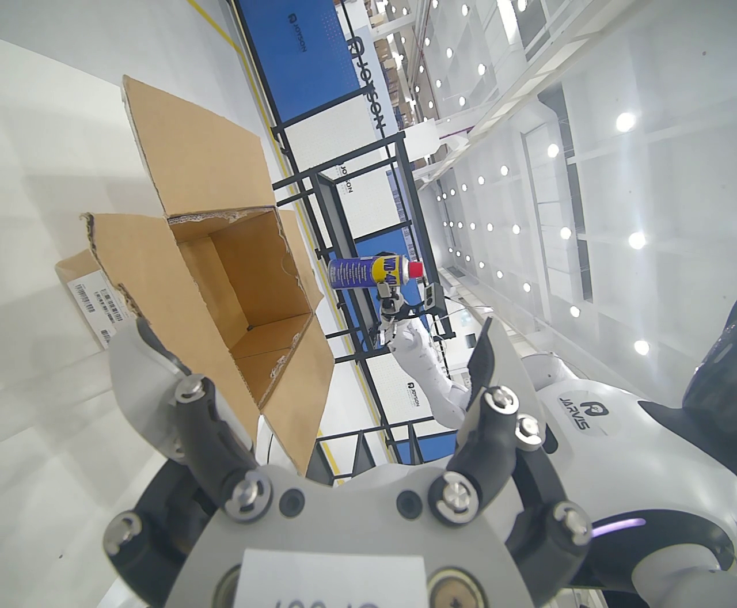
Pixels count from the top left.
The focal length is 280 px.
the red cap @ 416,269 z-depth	2 ft
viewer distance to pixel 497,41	12 ft
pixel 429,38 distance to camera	15 ft
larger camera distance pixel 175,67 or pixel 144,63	Pixel 175,67
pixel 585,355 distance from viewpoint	15 ft
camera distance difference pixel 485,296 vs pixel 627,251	8 ft
